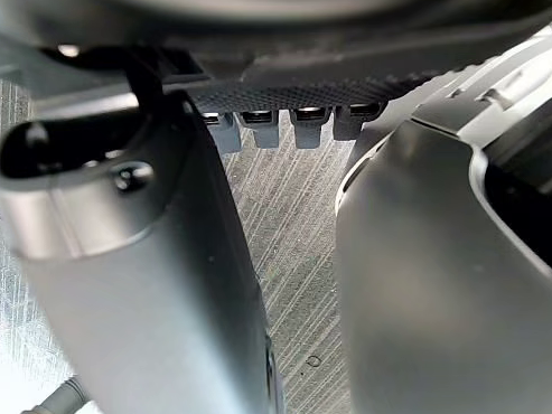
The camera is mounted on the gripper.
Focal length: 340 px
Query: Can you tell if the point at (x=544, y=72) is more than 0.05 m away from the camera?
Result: Yes
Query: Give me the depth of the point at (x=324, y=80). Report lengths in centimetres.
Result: 6.5 cm
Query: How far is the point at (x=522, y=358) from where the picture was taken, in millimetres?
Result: 43 mm
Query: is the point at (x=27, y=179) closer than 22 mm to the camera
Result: No
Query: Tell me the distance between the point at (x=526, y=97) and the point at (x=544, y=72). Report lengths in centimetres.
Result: 0.9 cm
